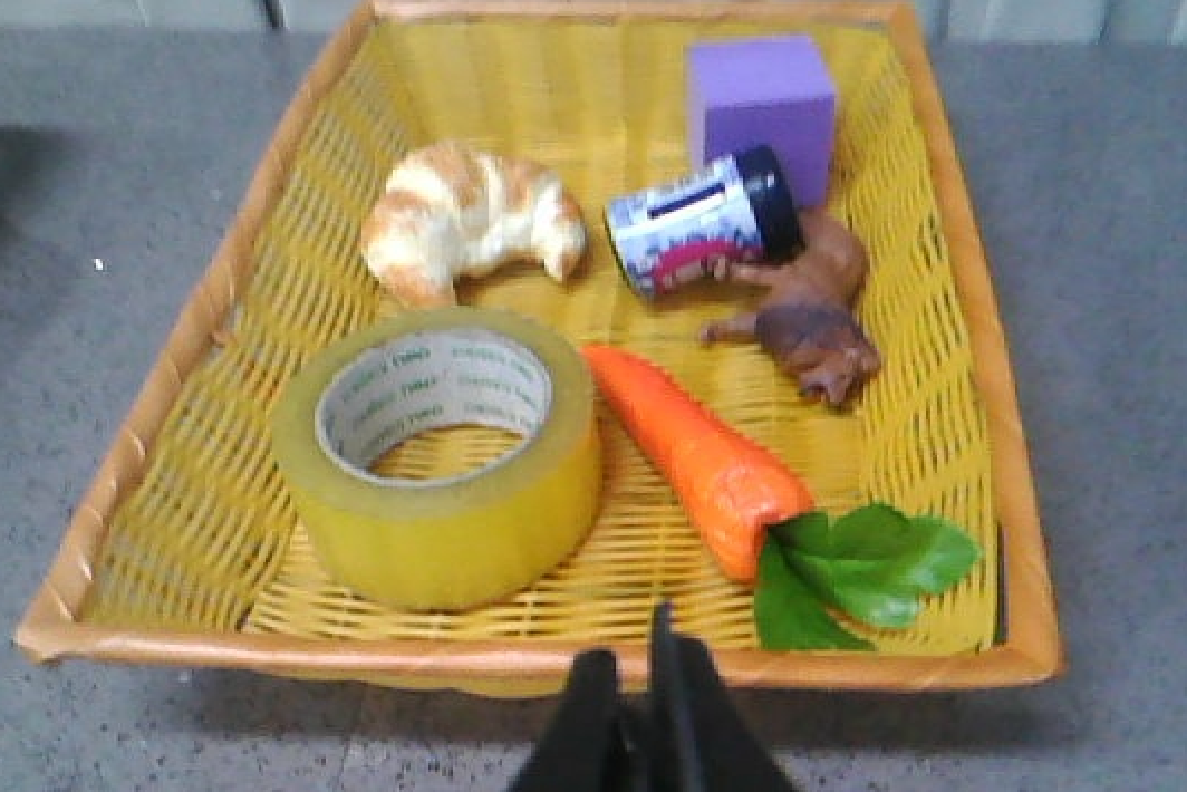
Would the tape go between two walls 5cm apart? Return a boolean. False
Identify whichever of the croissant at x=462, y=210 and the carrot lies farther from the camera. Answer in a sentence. When the croissant at x=462, y=210 and the carrot are compared by camera distance, the farther is the croissant.
